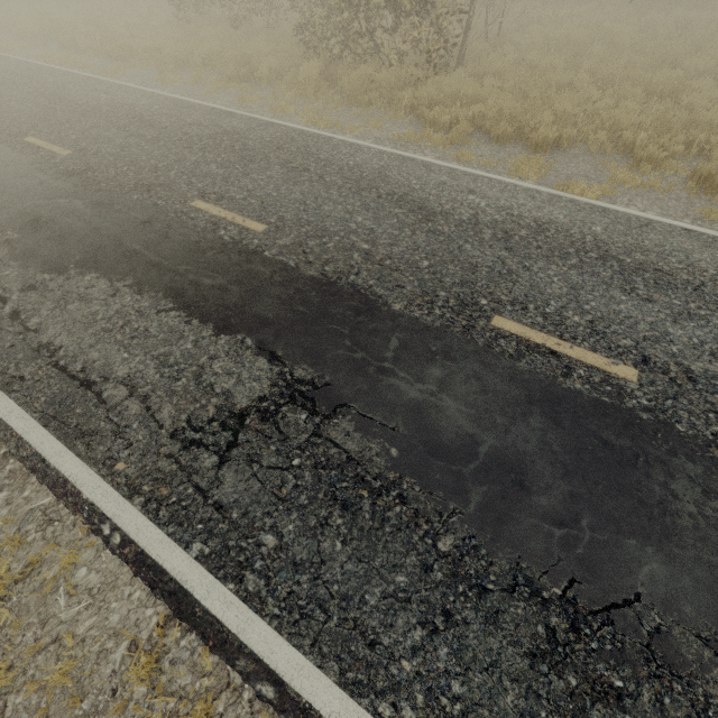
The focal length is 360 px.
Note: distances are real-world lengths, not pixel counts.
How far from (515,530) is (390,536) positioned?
0.97 m

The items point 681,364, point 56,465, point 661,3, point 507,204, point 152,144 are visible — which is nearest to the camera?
point 56,465

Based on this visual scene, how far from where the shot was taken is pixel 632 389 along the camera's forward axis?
353 cm

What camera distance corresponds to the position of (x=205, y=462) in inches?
126

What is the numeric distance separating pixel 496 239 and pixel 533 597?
14.2ft

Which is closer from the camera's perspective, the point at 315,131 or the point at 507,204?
the point at 507,204

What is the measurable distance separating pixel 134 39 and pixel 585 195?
50.5 feet

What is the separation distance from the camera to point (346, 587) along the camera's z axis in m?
2.62

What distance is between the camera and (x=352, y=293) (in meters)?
4.44

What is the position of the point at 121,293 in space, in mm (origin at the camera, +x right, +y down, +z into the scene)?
(-2997, -829, 4535)

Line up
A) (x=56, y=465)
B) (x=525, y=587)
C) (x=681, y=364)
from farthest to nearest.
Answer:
(x=681, y=364) > (x=56, y=465) > (x=525, y=587)

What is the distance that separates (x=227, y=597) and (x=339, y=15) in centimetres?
1277

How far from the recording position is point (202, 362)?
3.85 meters

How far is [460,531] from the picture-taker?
2812mm

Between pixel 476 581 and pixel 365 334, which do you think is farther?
pixel 365 334

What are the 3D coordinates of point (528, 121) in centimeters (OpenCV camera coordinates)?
(366, -511, 773)

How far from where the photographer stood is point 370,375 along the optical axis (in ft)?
12.1

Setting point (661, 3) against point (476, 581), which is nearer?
point (476, 581)

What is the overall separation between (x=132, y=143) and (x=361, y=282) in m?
6.34

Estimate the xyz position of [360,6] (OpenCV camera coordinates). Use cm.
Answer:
(4, -915, 931)

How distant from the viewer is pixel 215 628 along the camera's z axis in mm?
2541

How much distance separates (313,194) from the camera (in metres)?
5.95

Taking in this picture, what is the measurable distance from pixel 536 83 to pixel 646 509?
10762mm
